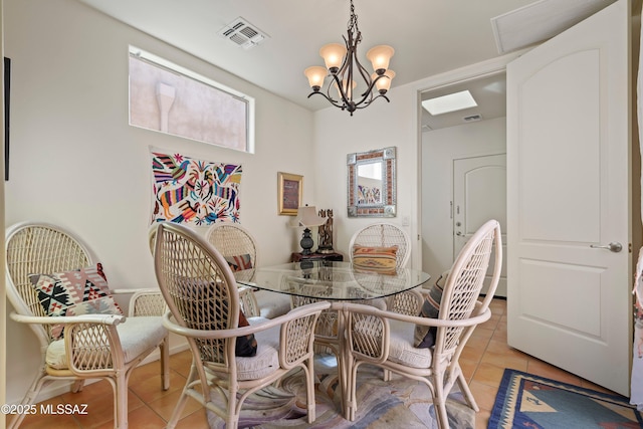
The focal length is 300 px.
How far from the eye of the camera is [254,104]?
127 inches

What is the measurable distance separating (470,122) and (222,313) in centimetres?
431

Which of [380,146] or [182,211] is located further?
[380,146]

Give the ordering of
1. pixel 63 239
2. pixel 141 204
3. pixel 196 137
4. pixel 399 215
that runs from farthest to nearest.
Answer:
pixel 399 215 → pixel 196 137 → pixel 141 204 → pixel 63 239

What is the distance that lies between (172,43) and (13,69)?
1079 millimetres

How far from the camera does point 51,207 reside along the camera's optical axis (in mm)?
1875

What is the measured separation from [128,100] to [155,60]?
0.48 m

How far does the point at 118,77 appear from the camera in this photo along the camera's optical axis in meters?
2.18

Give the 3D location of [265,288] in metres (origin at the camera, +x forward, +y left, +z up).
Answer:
(1.74, 0.33, -0.44)

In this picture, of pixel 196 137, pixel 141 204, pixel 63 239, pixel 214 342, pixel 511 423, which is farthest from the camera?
pixel 196 137

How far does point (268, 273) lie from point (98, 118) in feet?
5.35

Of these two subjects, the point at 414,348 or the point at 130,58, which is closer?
the point at 414,348

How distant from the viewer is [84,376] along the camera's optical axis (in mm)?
1430

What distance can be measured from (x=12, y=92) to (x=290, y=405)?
8.01ft

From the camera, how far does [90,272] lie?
1798 mm

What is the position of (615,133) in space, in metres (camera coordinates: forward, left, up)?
(1.85, -1.84, 0.51)

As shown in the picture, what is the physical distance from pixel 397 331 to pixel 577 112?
196 centimetres

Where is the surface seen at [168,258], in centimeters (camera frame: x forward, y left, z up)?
(121, 63, -18)

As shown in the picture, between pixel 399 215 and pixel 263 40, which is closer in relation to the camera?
pixel 263 40

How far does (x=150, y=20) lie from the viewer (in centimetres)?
217

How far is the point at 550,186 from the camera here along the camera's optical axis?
2.19 metres

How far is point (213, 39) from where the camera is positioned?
2.38m

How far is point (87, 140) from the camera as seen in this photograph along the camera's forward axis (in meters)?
2.03
